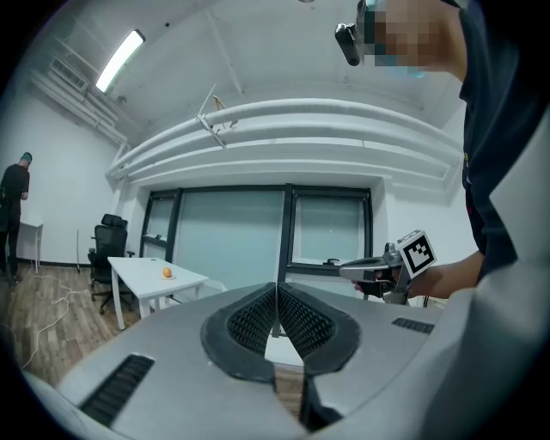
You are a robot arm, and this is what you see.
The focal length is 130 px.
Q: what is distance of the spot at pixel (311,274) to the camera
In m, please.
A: Around 1.255 meters
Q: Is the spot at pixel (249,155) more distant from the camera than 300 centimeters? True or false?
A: False
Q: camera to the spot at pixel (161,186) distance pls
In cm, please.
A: Around 166.5 centimeters
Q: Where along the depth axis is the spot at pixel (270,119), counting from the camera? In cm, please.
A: Around 123.5 centimeters
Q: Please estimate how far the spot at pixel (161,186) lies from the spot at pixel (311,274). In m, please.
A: Around 2.524 meters
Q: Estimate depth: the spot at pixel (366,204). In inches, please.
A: Around 49.9 inches
